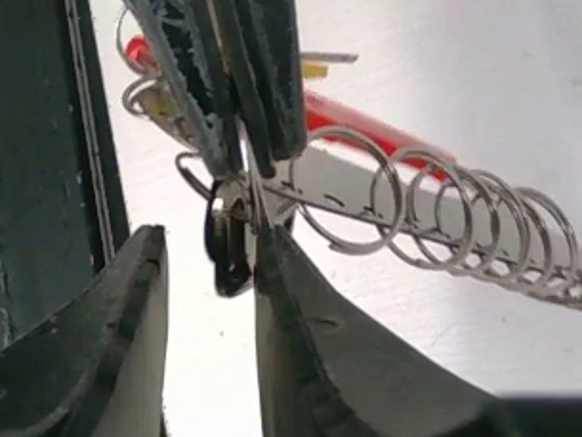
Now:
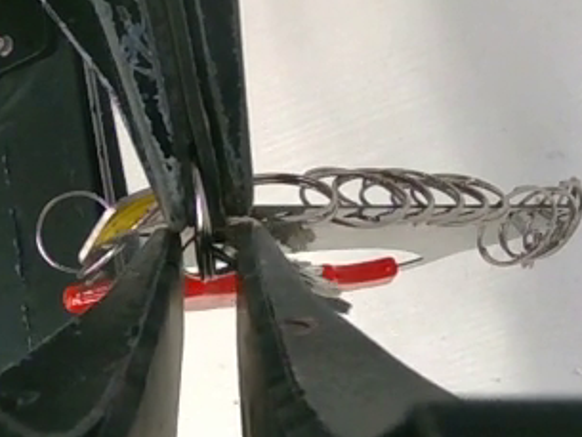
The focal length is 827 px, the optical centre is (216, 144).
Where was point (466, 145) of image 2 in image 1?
[483, 69]
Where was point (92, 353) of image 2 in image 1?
on the gripper
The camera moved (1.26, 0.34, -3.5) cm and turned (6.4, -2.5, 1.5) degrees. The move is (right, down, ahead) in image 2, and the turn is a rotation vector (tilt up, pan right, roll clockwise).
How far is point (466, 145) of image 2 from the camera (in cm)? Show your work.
Match in image 1: (483, 69)
Lens distortion: small
Corrected for the turn = (483, 69) rotated by (-6.4, 2.5, -1.5) degrees = (521, 154)
Shift in x = 521 - 466 = 55 px
Pixels from centre = 521 - 216 = 305 px
Depth = (focal length * move right - pixels from centre * move ahead) / shift = (827 * 1.26 - 305 * (-3.5)) / 55 = (1042.02 - (-1067.5)) / 55 = 2109.52 / 55 = 38.4 cm
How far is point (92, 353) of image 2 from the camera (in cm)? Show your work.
Match in image 1: it moves with the camera, so can't triangulate
Depth ~ 8.7 cm
